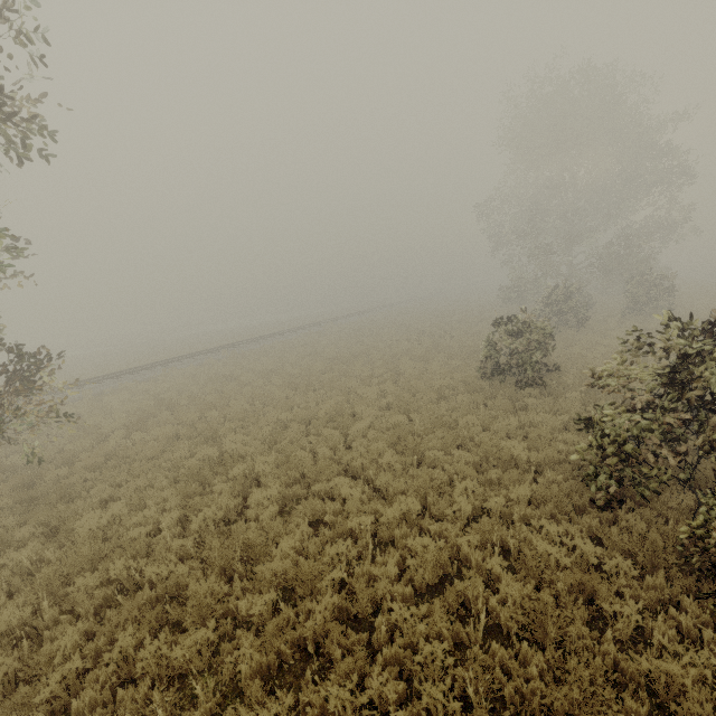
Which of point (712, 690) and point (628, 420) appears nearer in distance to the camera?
point (712, 690)

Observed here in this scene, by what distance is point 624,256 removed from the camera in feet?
90.7

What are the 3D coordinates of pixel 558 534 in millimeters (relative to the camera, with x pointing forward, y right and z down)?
(5973, 3350, 2940)

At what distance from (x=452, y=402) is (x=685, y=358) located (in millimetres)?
7093

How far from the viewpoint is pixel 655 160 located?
26.4m

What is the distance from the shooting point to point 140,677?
4.75 metres

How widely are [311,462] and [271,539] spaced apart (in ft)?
8.71

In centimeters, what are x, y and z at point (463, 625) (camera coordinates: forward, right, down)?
(506, 149, 379)

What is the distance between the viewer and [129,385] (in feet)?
73.1

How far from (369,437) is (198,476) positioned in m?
4.87

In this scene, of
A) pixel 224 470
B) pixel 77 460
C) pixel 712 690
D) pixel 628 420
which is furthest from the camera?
pixel 77 460

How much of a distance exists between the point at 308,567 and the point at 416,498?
111 inches

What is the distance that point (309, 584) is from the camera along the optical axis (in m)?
5.71

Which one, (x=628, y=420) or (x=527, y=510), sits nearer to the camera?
(x=628, y=420)

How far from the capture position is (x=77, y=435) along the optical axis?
45.4ft

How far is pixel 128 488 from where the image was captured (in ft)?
31.7

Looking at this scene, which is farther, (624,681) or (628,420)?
(628,420)

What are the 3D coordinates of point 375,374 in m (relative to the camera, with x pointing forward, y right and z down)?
(18.06, 0.87, 0.82)

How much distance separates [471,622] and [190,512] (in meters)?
6.32

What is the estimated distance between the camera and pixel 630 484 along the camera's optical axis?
7070 millimetres

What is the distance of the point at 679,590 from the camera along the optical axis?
482 centimetres

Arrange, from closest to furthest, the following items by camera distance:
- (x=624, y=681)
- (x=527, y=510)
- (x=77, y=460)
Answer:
(x=624, y=681), (x=527, y=510), (x=77, y=460)
